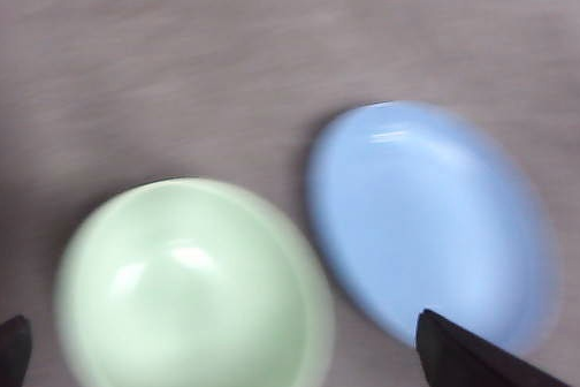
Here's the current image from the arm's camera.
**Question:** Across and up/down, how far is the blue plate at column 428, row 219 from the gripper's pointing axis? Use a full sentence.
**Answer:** It's 15.4 cm right and 8.2 cm down in the gripper's frame.

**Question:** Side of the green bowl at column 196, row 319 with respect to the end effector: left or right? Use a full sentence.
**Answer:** For alignment with the green bowl at column 196, row 319, the direction of travel is left.

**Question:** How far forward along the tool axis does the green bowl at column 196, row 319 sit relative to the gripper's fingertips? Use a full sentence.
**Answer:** For the fingertips to be even with the green bowl at column 196, row 319, the arm must advance 15.8 cm.

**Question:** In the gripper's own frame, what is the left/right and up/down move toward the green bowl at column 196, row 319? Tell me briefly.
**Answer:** Move the gripper 1.9 cm left and 10.0 cm down.

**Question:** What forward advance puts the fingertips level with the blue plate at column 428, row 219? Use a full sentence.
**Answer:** Counting only the direction the gripper points, the blue plate at column 428, row 219 is ahead of the jaw tips by 26.7 cm.

